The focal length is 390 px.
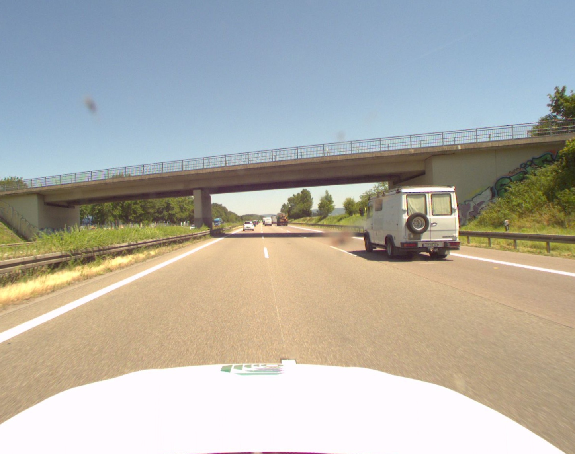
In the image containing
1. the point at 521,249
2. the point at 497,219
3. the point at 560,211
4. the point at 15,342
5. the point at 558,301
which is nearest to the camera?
the point at 15,342

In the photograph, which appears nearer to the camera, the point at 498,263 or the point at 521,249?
the point at 498,263

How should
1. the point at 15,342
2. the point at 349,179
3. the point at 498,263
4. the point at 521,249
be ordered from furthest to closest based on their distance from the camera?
the point at 349,179
the point at 521,249
the point at 498,263
the point at 15,342

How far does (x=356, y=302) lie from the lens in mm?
7286

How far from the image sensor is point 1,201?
4625 centimetres

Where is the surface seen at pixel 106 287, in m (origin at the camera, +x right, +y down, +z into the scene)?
(-4.47, 1.46, 9.04)

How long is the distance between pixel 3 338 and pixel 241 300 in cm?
391

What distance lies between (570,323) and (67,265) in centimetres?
1238

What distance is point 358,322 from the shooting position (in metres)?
5.93

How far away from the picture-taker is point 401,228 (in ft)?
46.1

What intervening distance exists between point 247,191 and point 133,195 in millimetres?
16472

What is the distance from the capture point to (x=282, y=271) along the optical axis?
11582 millimetres

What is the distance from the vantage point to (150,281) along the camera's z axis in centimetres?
1003

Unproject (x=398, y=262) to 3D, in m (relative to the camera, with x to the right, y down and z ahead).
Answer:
(3.67, 1.20, 13.72)

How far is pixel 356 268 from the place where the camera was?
12.2m

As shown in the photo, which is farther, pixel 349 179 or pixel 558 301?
pixel 349 179

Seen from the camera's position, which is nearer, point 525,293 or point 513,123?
point 525,293

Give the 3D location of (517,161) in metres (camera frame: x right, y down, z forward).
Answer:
(17.39, -5.02, 31.66)

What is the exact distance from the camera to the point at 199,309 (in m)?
6.64

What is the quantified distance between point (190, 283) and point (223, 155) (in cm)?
2901

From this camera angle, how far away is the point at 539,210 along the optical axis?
25773mm

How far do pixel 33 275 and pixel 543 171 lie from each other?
100ft

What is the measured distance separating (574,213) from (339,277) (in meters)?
20.0
